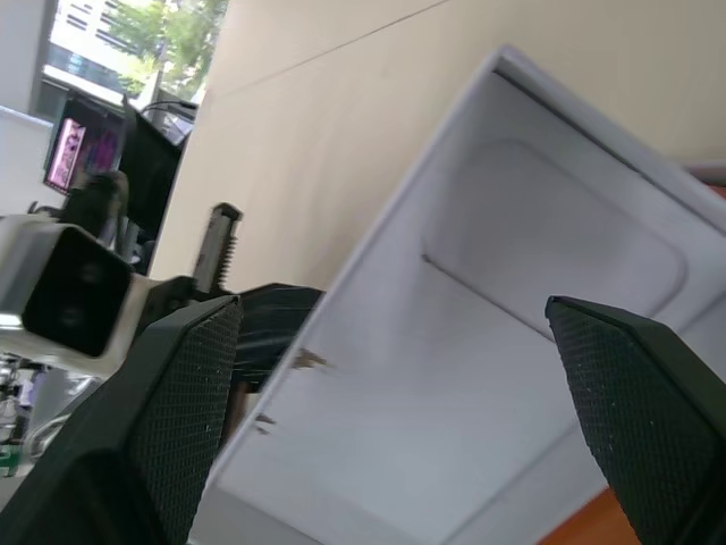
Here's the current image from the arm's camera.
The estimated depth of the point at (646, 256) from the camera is 12 centimetres.
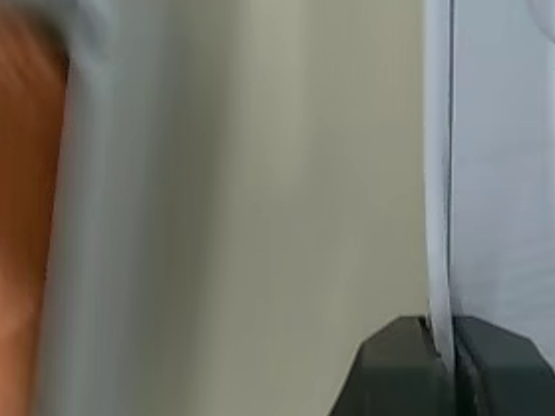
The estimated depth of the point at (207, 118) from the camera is 12 centimetres.
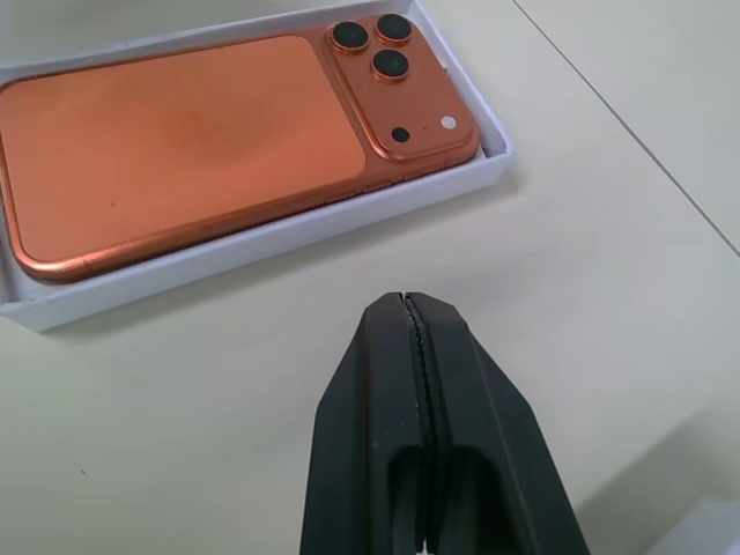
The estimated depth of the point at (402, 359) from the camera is 7 centimetres.
